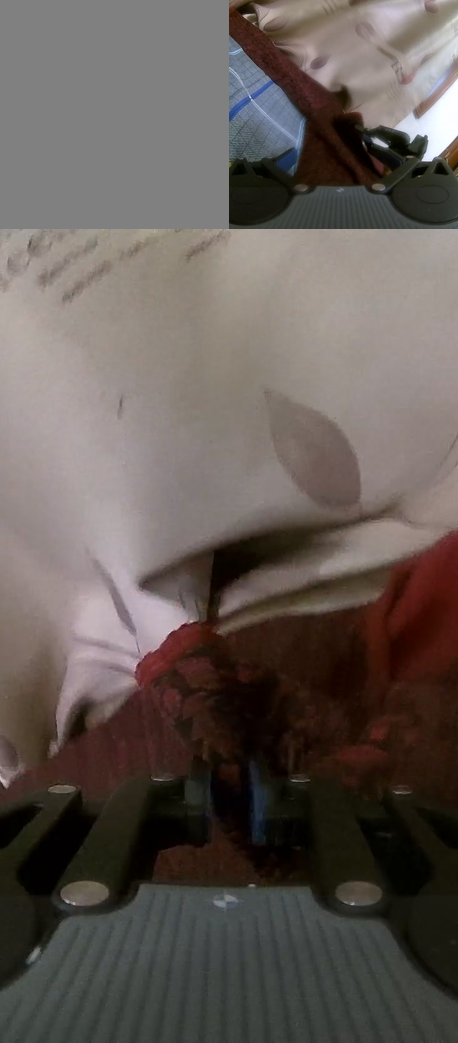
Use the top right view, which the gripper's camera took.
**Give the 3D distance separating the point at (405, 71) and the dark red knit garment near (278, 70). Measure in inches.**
About 18.4in.

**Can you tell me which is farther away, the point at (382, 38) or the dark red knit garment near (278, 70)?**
The point at (382, 38), by depth.

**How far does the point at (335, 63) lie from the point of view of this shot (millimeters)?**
Depth: 491mm.

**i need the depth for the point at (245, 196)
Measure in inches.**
It's about 1.6in away.

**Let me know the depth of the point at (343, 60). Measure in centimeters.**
Roughly 49.3cm.

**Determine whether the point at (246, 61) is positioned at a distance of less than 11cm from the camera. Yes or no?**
no

